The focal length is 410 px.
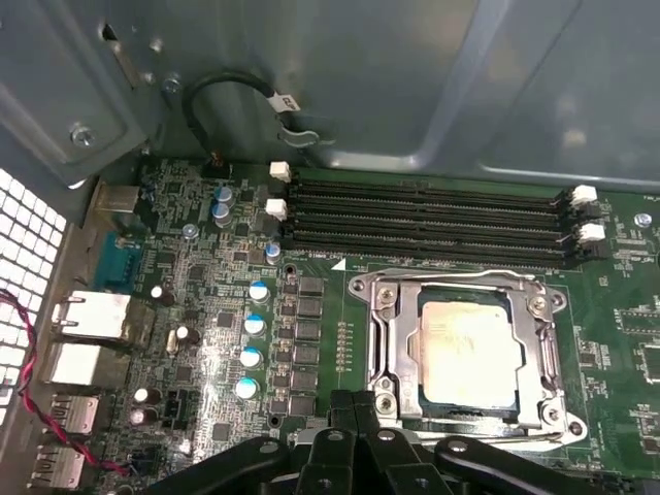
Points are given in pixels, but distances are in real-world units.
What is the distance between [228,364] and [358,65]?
0.436 feet

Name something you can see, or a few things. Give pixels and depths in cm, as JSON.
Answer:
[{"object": "green circuit board", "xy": [207, 341], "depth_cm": 17.9}, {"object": "pale silver-beige square cpu", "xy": [469, 354], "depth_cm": 17.3}, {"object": "thin silver cpu cover", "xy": [397, 356], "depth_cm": 17.4}]

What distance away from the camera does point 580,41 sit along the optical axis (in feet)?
0.448

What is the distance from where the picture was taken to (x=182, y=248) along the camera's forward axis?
194mm

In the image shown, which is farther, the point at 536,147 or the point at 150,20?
the point at 536,147

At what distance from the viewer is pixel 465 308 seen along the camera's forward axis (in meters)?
0.180

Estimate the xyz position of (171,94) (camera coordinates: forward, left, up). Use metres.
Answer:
(0.166, 0.064, 0.064)

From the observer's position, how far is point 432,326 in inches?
7.00

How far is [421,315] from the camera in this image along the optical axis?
0.180 m

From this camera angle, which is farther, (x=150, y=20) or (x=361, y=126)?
(x=361, y=126)

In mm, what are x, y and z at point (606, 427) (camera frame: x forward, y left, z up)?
(172, -119, -75)

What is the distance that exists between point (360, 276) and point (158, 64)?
0.394 feet

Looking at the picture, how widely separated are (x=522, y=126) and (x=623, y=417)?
133 mm

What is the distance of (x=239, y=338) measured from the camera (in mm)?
179

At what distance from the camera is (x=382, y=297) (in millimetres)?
183

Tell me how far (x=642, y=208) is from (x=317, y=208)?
171 millimetres

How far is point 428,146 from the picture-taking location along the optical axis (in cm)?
19.8

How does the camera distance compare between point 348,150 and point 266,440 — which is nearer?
point 266,440
